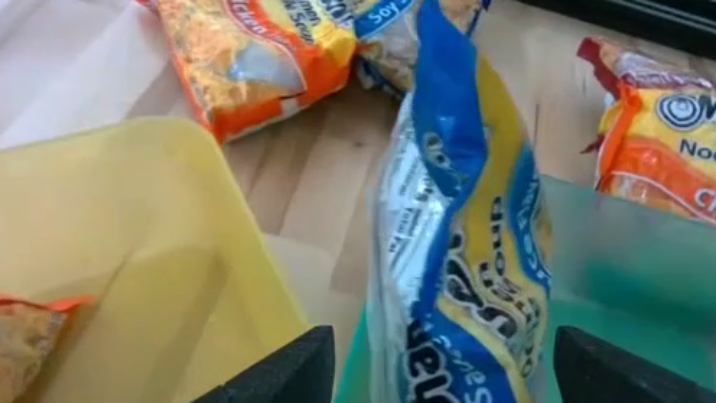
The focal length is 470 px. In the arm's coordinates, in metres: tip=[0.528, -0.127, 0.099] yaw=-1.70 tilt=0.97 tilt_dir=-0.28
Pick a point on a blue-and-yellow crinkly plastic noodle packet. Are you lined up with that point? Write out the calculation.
Blue-and-yellow crinkly plastic noodle packet: pixel (459, 283)
Where the gripper would land, going straight down: (447, 345)
Error right in the picture ≈ -0.002 m
Error up in the picture ≈ 0.008 m
Picture right, in the arm's axes = (cos(yaw), sin(yaw)) = (cos(-1.70), sin(-1.70)) = (-0.129, -0.992)
Picture up, in the arm's axes = (-sin(yaw), cos(yaw)) = (0.992, -0.129)
Move = error right × picture right + error up × picture up = -0.002 × (-0.129, -0.992) + 0.008 × (0.992, -0.129) = (0.008, 0.001) m
Goal = tip + move = (0.528, -0.127) + (0.008, 0.001) = (0.536, -0.126) m
Distance to move = √(0.008² + 0.001²) = 0.008 m
Lined up (within 0.02 m)? 0.008 < 0.02, so yes
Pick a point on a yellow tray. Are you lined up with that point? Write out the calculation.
Yellow tray: pixel (103, 214)
Where the gripper would land, going straight down: (447, 345)
Error right in the picture ≈ -0.133 m
Error up in the picture ≈ 0.094 m
Picture right, in the arm's axes = (cos(yaw), sin(yaw)) = (cos(-1.70), sin(-1.70)) = (-0.129, -0.992)
Picture up, in the arm's axes = (-sin(yaw), cos(yaw)) = (0.992, -0.129)
Move = error right × picture right + error up × picture up = -0.133 × (-0.129, -0.992) + 0.094 × (0.992, -0.129) = (0.110, 0.120) m
Goal = tip + move = (0.528, -0.127) + (0.110, 0.120) = (0.638, -0.007) m
Distance to move = √(0.110² + 0.120²) = 0.163 m
Lined up (within 0.02 m)? 0.163 ≥ 0.02, so no
